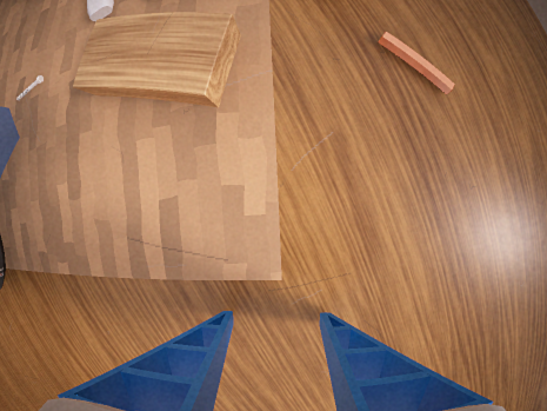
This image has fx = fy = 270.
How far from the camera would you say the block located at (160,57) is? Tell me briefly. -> Around 0.090 m.
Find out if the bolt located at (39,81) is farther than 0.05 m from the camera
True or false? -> true
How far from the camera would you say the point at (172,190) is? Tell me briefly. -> Somewhere near 0.114 m.
